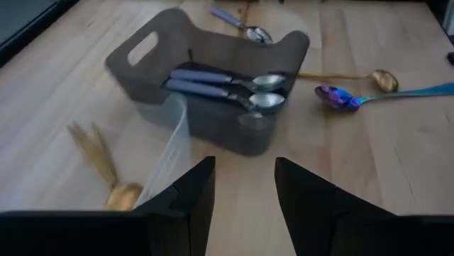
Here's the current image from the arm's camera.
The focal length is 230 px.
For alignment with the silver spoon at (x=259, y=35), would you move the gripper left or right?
Right
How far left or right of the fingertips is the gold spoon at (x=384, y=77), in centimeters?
Right 19.7 cm
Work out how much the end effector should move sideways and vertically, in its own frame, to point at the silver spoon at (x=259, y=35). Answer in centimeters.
Right 4.1 cm; up 7.2 cm
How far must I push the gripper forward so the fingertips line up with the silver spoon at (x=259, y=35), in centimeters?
32.0 cm
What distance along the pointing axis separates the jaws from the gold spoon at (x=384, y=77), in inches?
8.4 in
